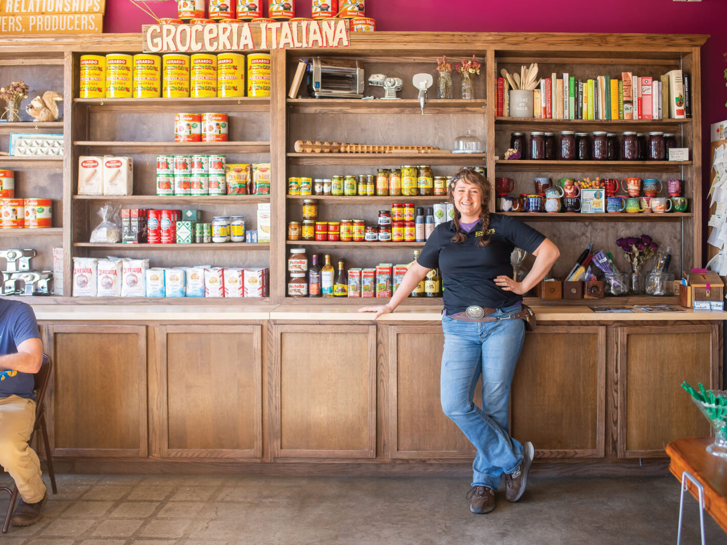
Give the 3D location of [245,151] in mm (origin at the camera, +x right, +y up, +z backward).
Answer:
(-772, 795, -4130)

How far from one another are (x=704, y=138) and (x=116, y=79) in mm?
3730

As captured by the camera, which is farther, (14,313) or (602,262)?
(602,262)

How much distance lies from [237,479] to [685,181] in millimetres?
3272

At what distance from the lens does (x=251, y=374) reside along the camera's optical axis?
3.59 meters

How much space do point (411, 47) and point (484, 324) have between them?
5.74 feet

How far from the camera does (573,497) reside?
11.0 ft

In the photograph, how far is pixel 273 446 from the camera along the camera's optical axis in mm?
3592

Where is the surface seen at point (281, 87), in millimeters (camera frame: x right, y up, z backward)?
(-495, 1119, -3803)

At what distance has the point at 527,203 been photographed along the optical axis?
12.8ft

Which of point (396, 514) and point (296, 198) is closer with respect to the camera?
point (396, 514)

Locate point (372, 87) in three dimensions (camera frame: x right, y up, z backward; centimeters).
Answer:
(6, 120, -409)

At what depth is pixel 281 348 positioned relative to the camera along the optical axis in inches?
141

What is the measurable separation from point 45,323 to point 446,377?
228 cm

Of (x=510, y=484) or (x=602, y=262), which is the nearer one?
(x=510, y=484)

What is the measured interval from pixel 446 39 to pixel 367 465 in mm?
2546

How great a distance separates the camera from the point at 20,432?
2.88 metres

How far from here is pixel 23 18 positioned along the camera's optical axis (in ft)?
13.4

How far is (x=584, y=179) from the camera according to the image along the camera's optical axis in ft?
13.7

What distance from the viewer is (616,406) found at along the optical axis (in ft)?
11.7

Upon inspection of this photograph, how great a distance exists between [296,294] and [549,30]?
2352 millimetres
